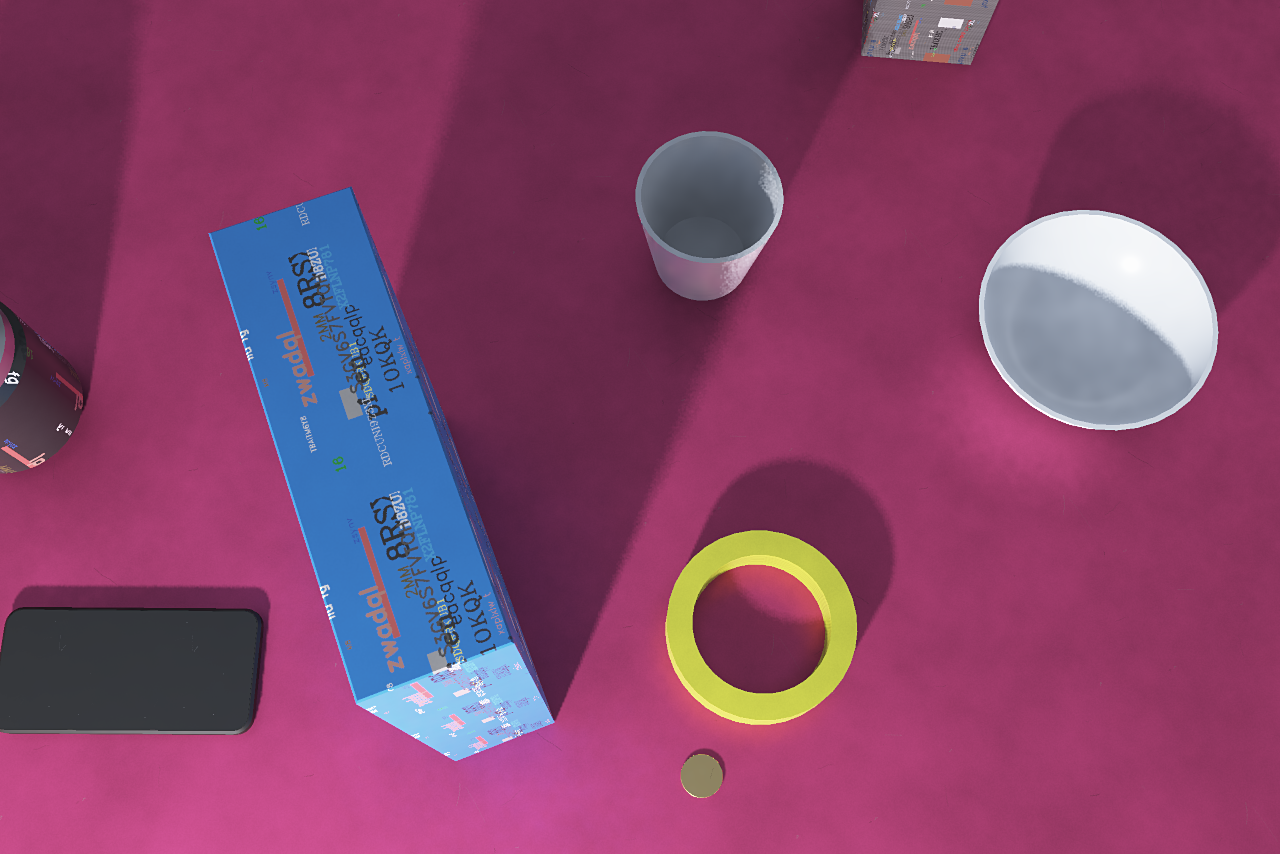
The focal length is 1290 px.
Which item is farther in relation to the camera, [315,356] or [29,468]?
[29,468]

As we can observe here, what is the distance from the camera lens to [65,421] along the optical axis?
74.1cm

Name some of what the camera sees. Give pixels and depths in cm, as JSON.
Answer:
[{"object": "bowl", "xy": [1098, 320], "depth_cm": 78.5}]

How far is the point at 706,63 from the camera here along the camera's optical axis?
0.844 meters

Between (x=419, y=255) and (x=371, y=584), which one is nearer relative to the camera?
(x=371, y=584)

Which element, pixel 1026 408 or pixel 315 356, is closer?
pixel 315 356

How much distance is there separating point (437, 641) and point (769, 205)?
0.386 m

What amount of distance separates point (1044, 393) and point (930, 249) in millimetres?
115

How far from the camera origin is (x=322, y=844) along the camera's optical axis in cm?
68.8

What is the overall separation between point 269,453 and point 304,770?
7.20 inches

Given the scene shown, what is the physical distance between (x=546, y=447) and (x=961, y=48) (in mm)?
371

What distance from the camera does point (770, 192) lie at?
0.739 meters

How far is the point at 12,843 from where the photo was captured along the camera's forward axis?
687 millimetres

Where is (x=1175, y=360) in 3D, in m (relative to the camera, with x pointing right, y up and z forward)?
(0.314, 0.039, 0.760)

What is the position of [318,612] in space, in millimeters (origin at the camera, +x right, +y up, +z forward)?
(-181, -104, 728)

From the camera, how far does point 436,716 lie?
533 mm

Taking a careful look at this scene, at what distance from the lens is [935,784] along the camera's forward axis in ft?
2.303

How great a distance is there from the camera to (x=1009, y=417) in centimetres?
76.9
